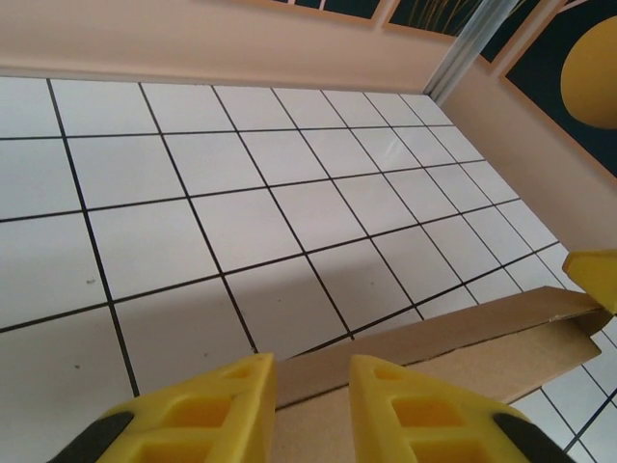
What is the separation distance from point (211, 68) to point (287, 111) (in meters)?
0.13

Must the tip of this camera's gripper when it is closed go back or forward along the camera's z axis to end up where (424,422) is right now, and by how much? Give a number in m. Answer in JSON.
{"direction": "back", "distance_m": 0.021}

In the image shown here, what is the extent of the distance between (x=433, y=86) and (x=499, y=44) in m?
0.15

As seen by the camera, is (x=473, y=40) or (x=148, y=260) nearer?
(x=148, y=260)

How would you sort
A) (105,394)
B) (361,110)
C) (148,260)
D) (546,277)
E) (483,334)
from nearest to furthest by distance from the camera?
(483,334), (105,394), (148,260), (546,277), (361,110)

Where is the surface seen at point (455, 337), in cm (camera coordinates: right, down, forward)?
(7.4, 5.1, 18.8)

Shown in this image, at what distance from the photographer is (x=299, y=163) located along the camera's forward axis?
0.52m

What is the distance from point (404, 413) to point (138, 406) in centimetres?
4.8

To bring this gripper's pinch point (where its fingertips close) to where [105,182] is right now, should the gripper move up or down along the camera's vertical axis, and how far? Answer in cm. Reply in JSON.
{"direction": "up", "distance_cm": 8.5}

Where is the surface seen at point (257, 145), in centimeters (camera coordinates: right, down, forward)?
(-6.5, -11.8, 50.8)

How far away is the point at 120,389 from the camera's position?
0.919ft

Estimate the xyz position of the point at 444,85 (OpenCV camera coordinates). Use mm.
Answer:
(309, -332, 849)

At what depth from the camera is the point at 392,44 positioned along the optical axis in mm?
713

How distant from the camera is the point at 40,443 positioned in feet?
0.81

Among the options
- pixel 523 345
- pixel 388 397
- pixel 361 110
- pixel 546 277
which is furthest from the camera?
pixel 361 110

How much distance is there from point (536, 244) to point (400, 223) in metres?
0.28

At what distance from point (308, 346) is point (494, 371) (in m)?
0.19

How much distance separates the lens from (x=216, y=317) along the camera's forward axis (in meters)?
0.34

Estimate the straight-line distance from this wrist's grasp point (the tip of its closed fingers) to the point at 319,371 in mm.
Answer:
73

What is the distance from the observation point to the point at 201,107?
0.51 m

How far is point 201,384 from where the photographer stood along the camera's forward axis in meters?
0.07

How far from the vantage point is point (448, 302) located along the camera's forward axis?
0.47 meters

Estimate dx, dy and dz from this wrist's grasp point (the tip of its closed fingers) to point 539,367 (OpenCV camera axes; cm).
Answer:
(12.9, 4.0, 11.8)

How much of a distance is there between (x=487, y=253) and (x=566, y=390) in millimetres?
197

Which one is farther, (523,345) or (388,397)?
(523,345)

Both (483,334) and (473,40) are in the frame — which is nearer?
(483,334)

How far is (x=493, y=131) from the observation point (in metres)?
0.80
